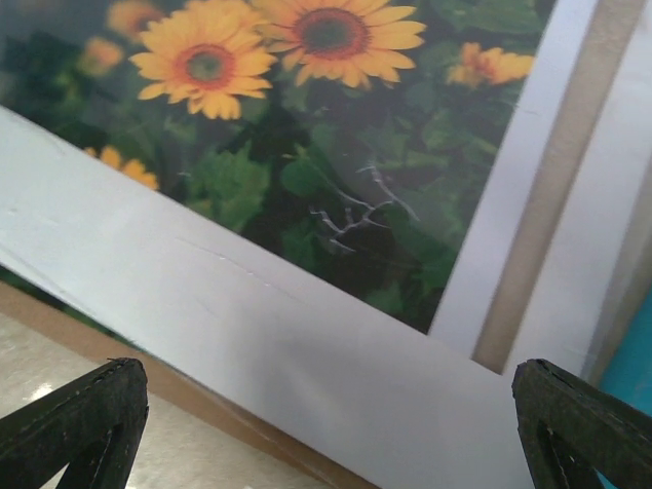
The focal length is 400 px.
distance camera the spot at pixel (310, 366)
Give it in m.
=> 0.144 m
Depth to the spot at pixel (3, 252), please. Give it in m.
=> 0.152 m
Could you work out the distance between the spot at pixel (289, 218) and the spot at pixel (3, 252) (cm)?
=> 10.9 cm
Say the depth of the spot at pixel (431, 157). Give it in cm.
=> 16.7 cm
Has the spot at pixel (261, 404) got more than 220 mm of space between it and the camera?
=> no
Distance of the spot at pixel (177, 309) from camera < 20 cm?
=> yes
